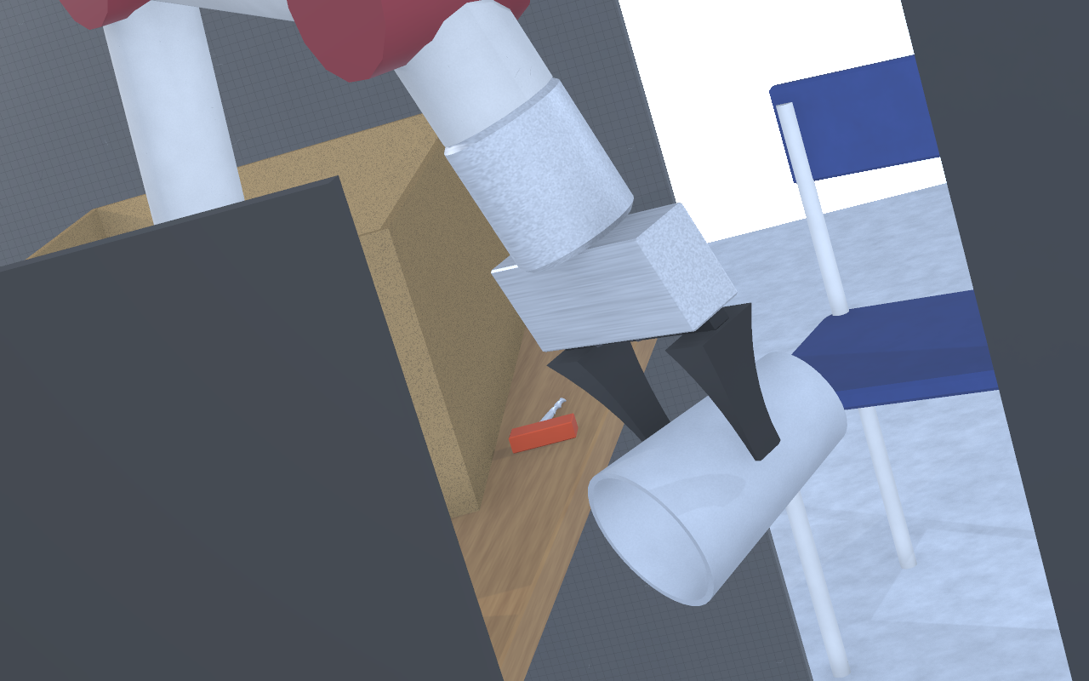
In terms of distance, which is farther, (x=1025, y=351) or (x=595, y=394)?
(x=1025, y=351)

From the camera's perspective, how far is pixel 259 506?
3.759 ft

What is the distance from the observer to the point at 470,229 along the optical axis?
1.822 m

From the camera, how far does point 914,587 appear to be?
132.53 inches

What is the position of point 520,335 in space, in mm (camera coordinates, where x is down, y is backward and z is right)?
(-4, -1947, -23)

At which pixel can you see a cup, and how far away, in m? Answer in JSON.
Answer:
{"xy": [715, 483], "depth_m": 0.875}

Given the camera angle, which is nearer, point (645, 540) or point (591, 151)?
point (591, 151)

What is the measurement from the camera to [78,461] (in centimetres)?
115.6

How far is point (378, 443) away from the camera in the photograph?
1.122m

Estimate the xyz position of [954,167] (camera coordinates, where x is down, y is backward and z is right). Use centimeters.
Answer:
(-22.3, -262.2, 52.7)

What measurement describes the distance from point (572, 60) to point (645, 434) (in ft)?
3.956

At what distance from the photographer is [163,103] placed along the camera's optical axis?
3.837 feet

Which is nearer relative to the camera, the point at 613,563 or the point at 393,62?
the point at 393,62

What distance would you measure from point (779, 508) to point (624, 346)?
105 millimetres

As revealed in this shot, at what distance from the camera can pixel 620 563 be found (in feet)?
7.406

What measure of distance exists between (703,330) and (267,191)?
1.256m

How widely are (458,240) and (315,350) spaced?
25.02 inches

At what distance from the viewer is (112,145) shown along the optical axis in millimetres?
2212
